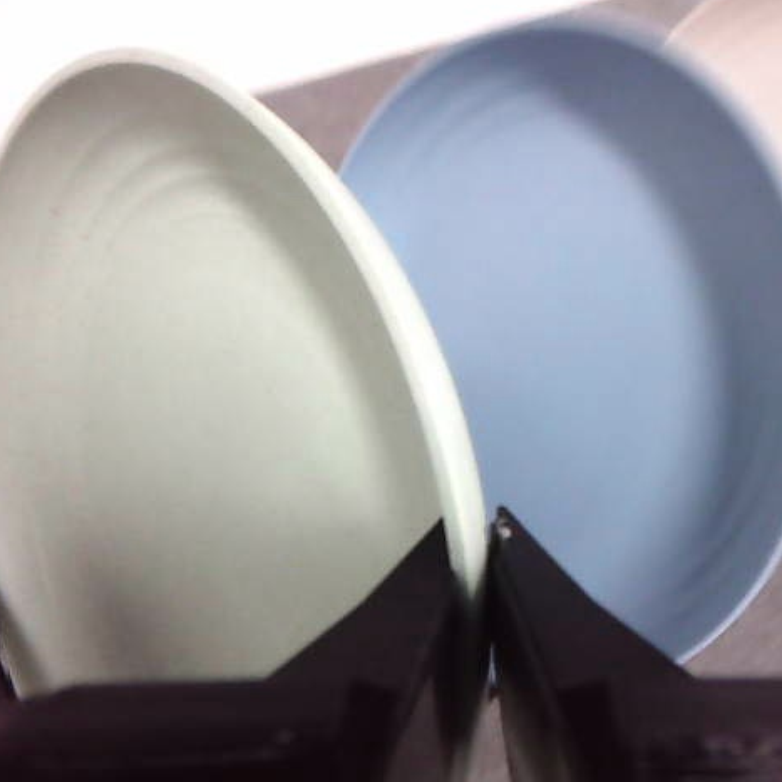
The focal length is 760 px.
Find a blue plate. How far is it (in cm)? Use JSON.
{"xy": [632, 349], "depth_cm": 23.8}
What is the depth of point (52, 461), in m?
0.219
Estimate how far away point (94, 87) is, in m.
0.160
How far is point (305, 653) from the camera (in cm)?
8.5
